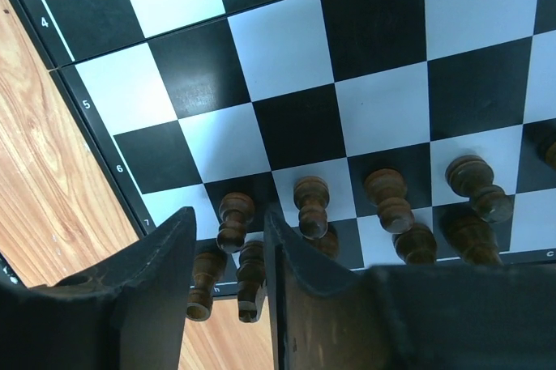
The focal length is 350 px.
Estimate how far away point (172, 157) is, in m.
0.152
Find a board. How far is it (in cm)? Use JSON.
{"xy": [335, 80], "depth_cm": 12.6}
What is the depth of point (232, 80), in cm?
13.1
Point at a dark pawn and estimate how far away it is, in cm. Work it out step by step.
Location: (468, 171)
Opposite edges: (454, 161), (510, 217)
Span in the image = √((510 − 454)² + (217 − 161)²) = 79 px
Actual span ≈ 2.8 cm
Depth = focal length × actual span ÷ span in the image = 350 × 2.8 ÷ 79 = 12.4 cm
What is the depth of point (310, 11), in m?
0.116
